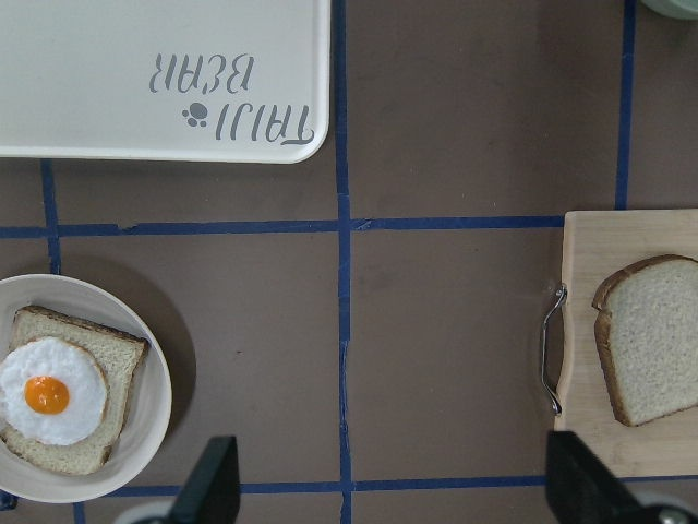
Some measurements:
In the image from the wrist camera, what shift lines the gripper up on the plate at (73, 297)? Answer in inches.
Left by 9.6 in, then up by 0.2 in.
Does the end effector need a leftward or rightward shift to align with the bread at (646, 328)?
Right.
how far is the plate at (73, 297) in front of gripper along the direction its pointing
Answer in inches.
Approx. 10.3 in.
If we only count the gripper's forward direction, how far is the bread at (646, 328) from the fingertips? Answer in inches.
Approx. 10.3 in.
